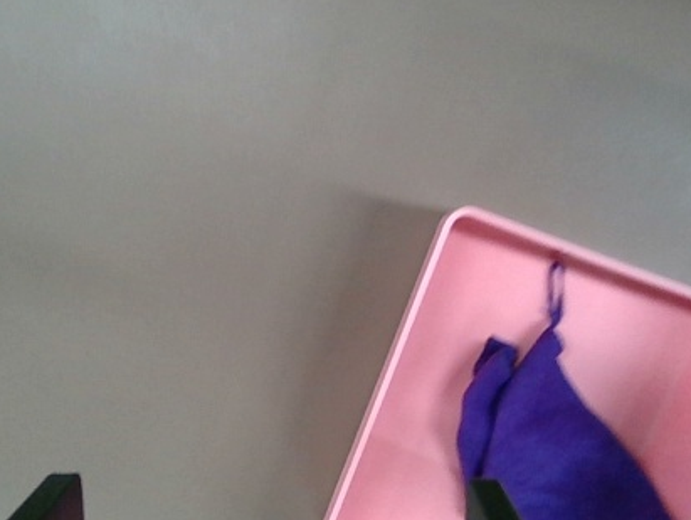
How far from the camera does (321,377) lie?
53.7 cm

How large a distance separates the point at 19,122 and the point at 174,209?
0.144 meters

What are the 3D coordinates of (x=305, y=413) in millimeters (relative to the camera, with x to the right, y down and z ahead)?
(-34, 127, 542)

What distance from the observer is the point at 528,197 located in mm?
507

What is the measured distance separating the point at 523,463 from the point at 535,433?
0.026m

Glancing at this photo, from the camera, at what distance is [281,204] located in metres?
0.515

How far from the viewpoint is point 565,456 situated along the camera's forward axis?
0.518 meters

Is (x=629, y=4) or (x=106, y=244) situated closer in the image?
(x=629, y=4)

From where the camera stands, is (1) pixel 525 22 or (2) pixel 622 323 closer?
(1) pixel 525 22

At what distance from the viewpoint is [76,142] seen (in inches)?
20.21

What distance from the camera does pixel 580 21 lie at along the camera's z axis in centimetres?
48.5

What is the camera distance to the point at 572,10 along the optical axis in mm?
484

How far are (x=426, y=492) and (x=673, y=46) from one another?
1.312ft

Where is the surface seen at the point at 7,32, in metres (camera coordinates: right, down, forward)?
(-0.268, -0.180, 0.503)

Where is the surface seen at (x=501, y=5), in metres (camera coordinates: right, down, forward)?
(0.116, -0.189, 0.486)

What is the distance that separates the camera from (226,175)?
0.513 m

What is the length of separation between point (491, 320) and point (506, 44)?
213 millimetres

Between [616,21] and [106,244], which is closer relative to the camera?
[616,21]

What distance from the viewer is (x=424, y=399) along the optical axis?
0.537 metres

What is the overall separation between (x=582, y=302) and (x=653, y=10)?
0.224 metres

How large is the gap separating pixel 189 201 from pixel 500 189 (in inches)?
9.64
